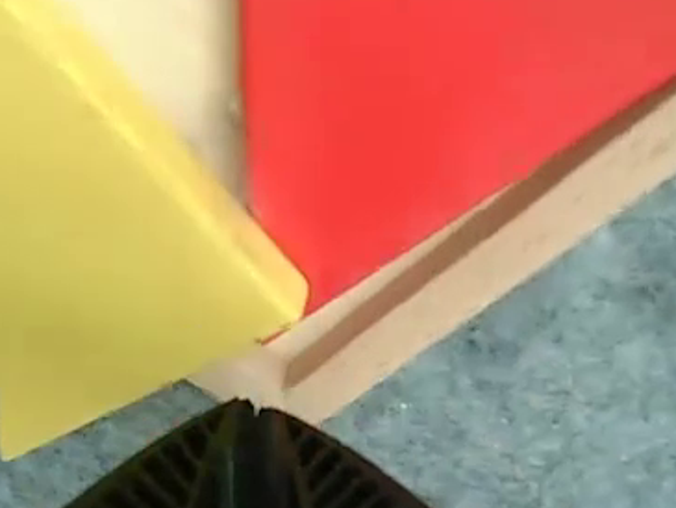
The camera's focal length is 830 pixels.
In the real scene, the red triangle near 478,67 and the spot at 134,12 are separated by 1.8 inches, point to point.
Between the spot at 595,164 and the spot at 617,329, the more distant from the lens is the spot at 617,329.
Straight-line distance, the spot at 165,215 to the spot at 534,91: 2.1 inches.
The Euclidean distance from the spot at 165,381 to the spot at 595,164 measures 2.9 inches.
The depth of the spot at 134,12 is 4.4 inches.
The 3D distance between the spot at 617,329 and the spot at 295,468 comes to 2.4 inches.
